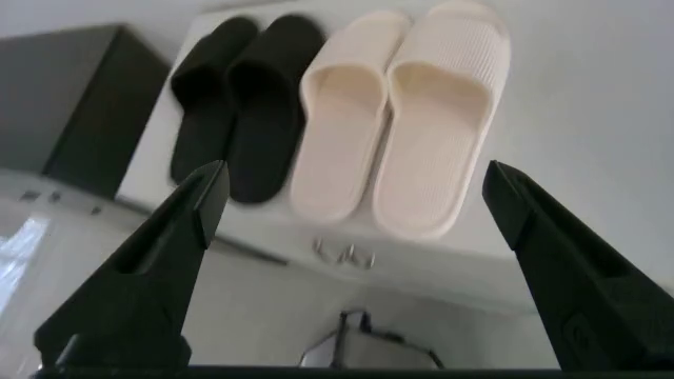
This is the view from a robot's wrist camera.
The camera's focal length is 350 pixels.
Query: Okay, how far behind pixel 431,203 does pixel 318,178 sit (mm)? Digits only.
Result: 50
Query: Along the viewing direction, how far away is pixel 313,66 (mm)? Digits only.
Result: 344
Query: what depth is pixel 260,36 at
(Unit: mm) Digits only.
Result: 405
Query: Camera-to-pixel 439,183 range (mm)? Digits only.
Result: 317
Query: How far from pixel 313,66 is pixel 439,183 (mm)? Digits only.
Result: 169
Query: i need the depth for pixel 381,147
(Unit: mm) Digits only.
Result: 359
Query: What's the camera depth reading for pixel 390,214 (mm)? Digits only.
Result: 330
